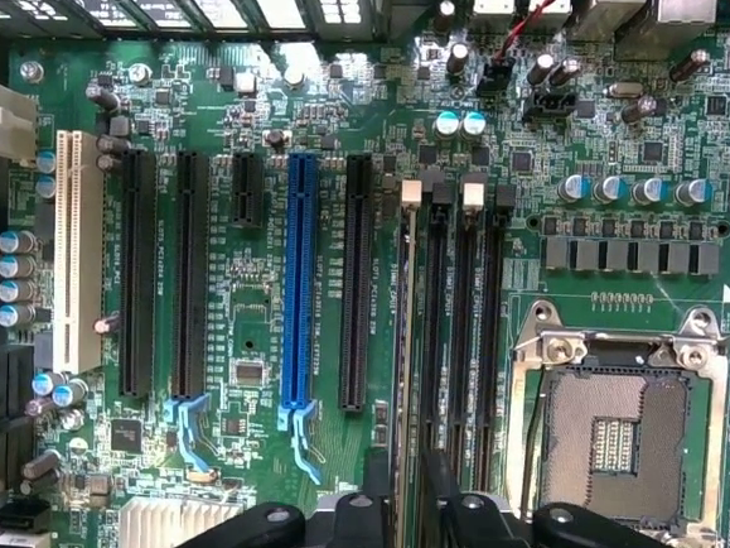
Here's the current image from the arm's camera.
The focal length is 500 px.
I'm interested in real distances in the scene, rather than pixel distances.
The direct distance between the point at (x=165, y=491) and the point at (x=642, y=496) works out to 179 mm.
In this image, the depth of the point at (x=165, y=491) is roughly 190 mm.
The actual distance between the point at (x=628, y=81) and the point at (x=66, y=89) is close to 207 mm.
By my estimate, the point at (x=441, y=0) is 177 mm from the camera.
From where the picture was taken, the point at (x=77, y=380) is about 190 mm away.
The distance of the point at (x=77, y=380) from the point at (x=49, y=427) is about 22 mm.
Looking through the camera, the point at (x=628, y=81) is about 176 mm away.
